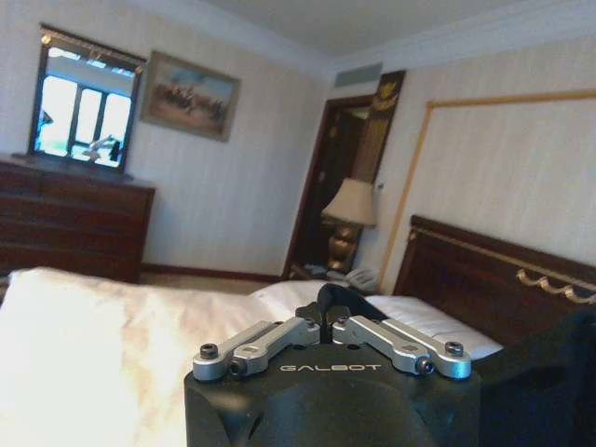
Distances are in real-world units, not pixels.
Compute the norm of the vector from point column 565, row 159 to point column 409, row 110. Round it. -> I get 4 ft.
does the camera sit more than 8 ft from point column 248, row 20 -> yes
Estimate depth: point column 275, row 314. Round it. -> Roughly 6 ft from the viewpoint.
